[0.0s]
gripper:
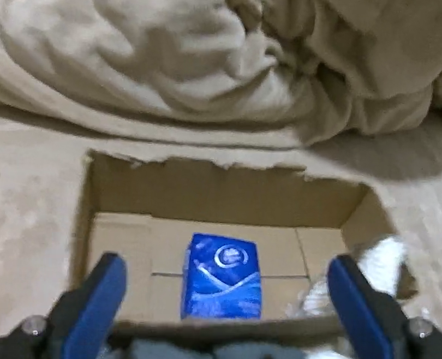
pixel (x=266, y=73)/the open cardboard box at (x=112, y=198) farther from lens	pixel (x=266, y=73)
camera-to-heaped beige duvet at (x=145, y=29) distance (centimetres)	29.5
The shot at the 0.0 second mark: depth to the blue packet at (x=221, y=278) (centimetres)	24.1
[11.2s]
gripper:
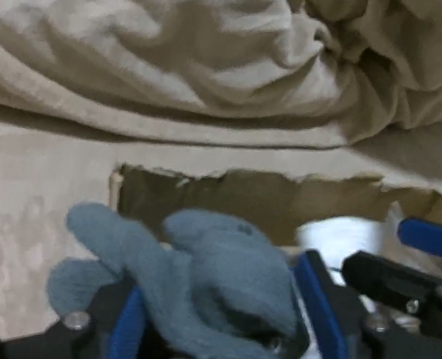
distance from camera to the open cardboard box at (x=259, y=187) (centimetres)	19.5
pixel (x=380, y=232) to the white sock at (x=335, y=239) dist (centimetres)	4.6
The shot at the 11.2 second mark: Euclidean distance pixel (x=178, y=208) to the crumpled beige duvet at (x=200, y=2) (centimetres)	15.4
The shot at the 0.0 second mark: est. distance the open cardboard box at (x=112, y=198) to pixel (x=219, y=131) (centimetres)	17.0
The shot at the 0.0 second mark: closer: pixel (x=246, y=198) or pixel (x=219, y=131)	pixel (x=246, y=198)
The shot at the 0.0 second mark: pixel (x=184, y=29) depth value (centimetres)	30.1
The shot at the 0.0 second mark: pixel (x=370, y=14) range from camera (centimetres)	28.7
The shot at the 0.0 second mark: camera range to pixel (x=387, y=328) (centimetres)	7.5
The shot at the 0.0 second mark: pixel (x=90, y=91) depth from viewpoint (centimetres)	33.4
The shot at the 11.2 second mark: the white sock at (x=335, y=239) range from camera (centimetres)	19.0
